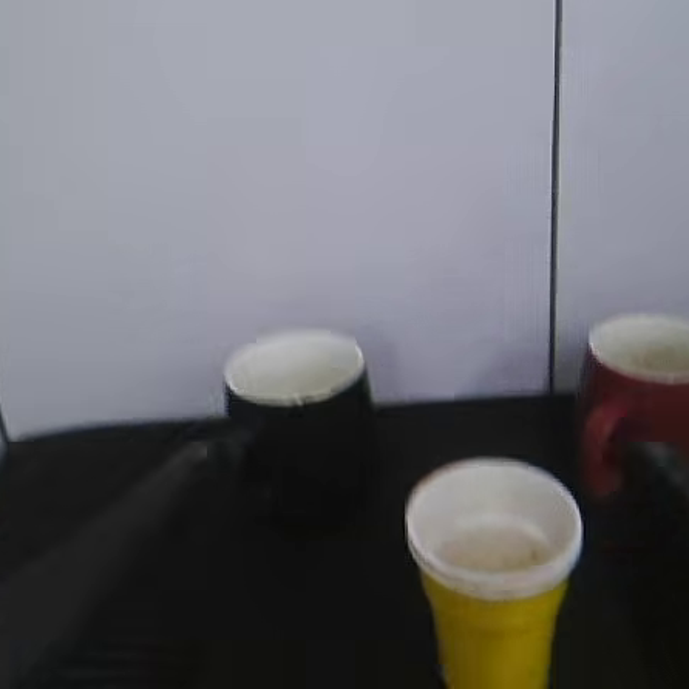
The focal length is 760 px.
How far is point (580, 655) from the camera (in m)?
0.347
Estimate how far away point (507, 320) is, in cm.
55.2
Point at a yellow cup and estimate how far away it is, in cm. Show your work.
Location: (496, 587)
Edge pixels: (419, 573), (570, 573)
Size in pixels = 570 - 419 = 151 px
Real size ≈ 5.8 cm
Distance = focal length × real size / size in pixels = 760 × 5.8 / 151 = 29.2 cm
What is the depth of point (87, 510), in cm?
47.3
